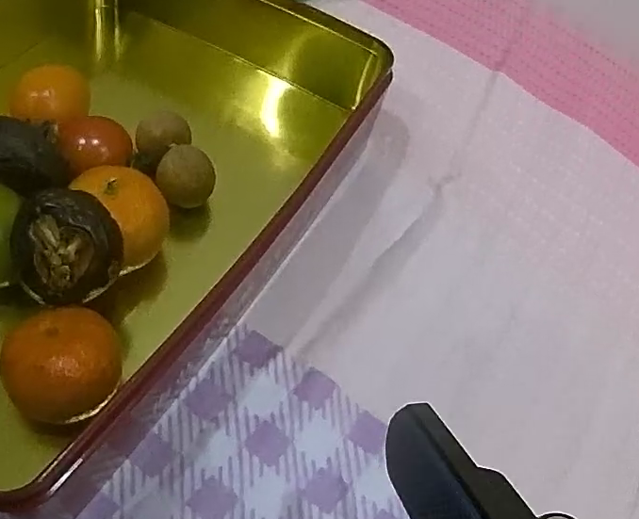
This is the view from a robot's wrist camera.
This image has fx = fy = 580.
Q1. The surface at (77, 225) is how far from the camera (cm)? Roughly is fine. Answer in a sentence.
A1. The depth of the surface at (77, 225) is 16 cm.

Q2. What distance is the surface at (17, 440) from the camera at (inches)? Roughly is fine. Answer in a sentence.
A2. The distance from the camera to the surface at (17, 440) is 6 in.

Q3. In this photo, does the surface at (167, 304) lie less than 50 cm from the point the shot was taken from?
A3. Yes.

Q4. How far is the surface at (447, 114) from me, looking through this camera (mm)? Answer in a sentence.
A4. The surface at (447, 114) sits 315 mm from the camera.

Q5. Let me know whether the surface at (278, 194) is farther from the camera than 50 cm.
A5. No.

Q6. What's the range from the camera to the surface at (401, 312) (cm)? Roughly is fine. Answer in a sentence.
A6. The distance from the camera to the surface at (401, 312) is 23 cm.

